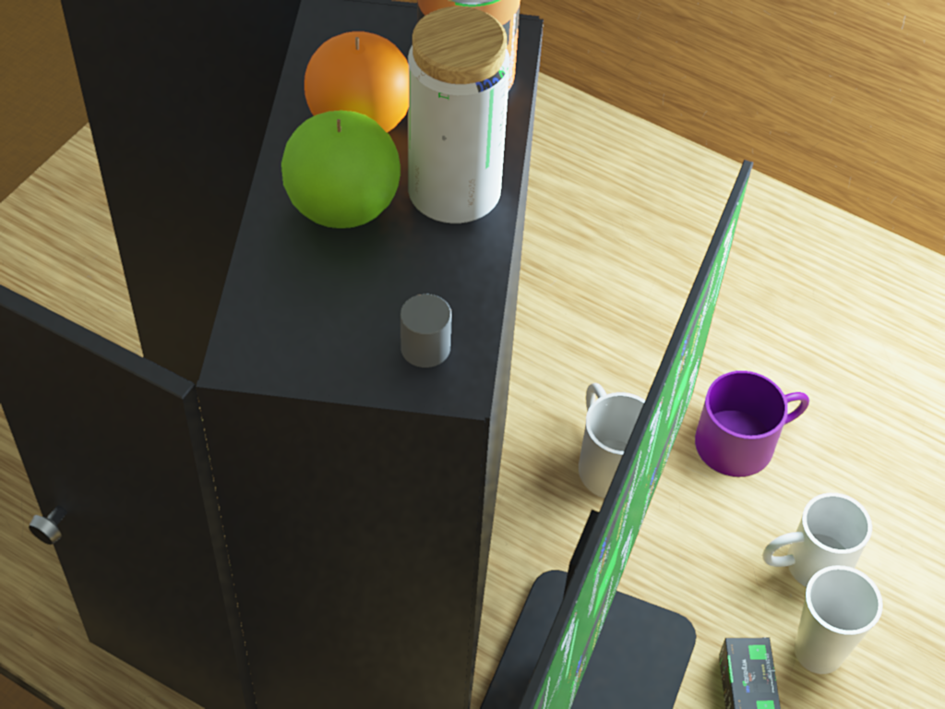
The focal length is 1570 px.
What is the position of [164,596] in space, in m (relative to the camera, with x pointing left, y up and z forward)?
(0.257, -0.202, 1.307)

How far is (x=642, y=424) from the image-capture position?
111.3 centimetres

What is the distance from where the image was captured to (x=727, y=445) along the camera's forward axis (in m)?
1.610

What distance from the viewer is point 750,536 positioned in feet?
5.282

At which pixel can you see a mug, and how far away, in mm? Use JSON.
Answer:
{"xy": [745, 414], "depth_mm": 1694}

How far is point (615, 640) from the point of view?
1525 millimetres

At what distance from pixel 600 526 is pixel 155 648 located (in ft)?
1.773

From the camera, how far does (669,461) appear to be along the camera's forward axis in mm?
1661

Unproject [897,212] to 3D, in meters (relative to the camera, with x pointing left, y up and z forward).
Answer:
(-0.498, 0.166, 1.833)

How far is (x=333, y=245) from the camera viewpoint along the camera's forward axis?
109.2cm

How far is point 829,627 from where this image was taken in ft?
4.696

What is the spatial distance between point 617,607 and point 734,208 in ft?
1.585

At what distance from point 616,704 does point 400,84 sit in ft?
2.202

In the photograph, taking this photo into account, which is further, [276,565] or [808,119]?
[808,119]

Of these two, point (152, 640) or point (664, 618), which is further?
point (664, 618)

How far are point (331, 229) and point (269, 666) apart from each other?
0.447 meters

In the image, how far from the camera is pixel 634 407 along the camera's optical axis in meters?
1.612

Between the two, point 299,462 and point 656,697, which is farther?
point 656,697
